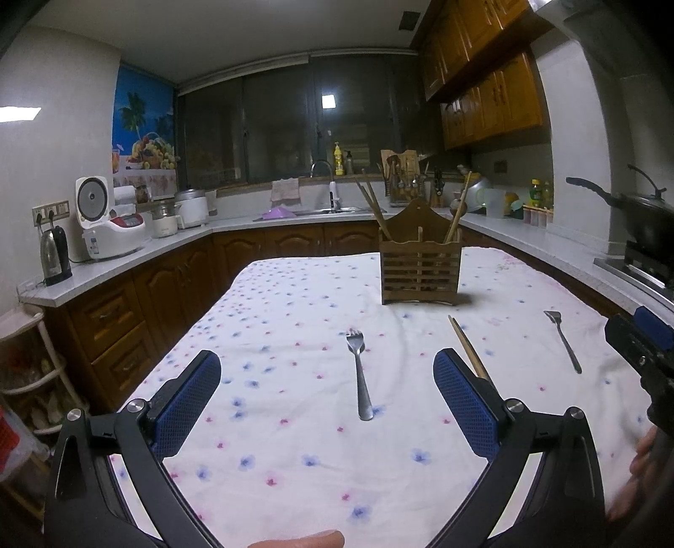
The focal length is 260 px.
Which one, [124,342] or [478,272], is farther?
[124,342]

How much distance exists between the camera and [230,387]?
0.27 m

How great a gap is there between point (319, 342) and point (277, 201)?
175.8 centimetres

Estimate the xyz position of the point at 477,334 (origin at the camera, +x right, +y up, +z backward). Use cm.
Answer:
(22.6, -8.6, -33.0)

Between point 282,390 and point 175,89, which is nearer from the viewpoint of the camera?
point 282,390

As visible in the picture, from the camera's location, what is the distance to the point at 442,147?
1.81 m

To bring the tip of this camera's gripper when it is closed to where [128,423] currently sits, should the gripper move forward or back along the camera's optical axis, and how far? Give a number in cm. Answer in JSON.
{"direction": "back", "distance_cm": 7.9}

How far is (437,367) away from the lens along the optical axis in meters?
0.10

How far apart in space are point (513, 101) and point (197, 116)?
2.49 m

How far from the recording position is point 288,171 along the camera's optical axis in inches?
79.94

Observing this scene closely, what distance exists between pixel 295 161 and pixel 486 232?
1627 mm

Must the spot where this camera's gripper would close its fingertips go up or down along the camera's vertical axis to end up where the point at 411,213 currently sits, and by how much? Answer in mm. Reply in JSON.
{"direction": "up", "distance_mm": 153}

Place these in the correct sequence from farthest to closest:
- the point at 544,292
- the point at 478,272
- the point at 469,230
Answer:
the point at 469,230 → the point at 478,272 → the point at 544,292

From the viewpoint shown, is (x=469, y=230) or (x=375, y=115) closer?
(x=469, y=230)

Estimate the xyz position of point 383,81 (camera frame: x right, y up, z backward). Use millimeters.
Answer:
(504, 1661, -1713)

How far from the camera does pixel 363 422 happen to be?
0.22m

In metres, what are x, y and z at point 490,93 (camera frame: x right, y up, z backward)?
(0.896, 0.988, -0.922)

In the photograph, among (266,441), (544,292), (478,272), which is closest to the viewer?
(266,441)

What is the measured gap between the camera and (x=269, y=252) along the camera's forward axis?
152.2 cm

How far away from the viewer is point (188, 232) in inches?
56.36

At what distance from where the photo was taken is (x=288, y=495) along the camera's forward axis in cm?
14.7

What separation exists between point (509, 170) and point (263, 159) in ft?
6.31

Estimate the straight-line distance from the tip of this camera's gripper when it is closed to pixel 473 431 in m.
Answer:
0.08

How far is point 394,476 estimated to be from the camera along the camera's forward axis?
0.515ft

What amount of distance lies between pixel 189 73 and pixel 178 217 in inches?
60.52

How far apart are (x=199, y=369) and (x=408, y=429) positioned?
0.20 meters

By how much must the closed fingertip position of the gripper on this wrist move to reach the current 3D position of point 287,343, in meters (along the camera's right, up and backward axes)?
(-0.052, -0.060, -0.228)
